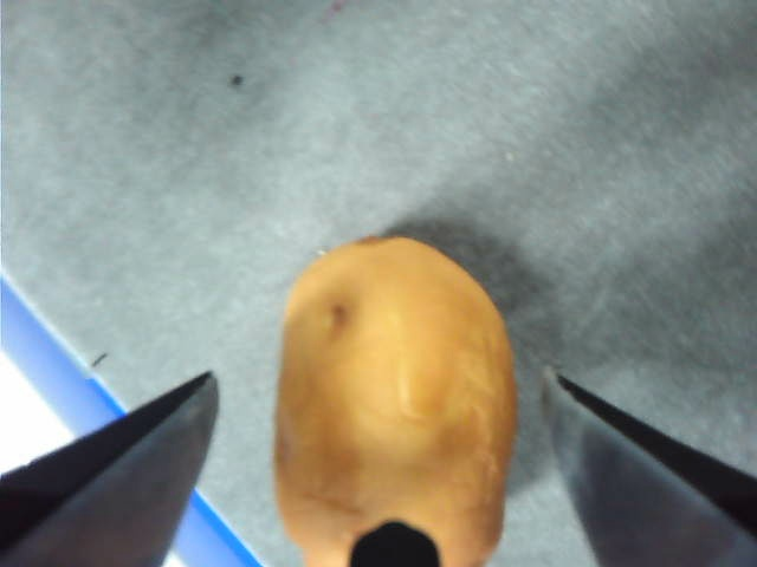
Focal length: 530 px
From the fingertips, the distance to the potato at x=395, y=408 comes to 34 mm.
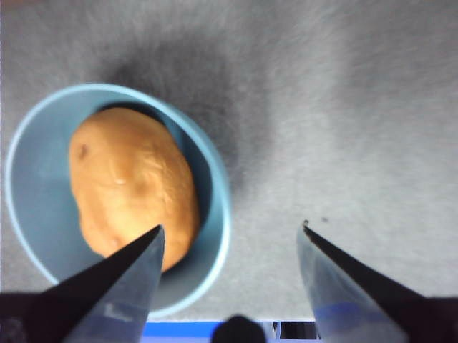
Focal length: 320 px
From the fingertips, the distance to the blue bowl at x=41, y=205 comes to 121 mm.
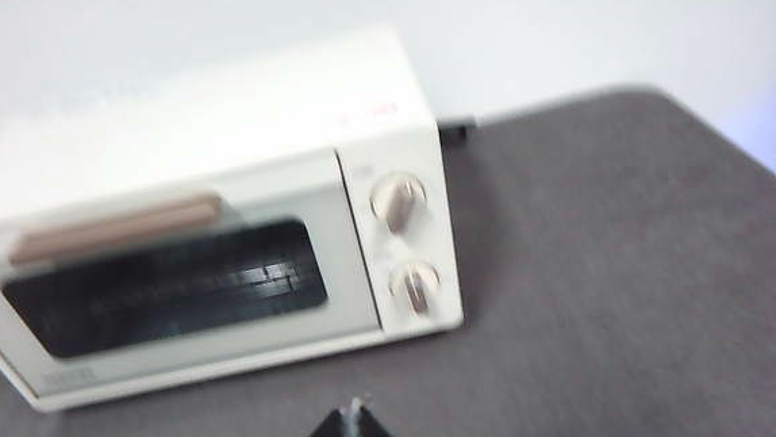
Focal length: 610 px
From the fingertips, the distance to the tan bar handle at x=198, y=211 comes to 275 mm.
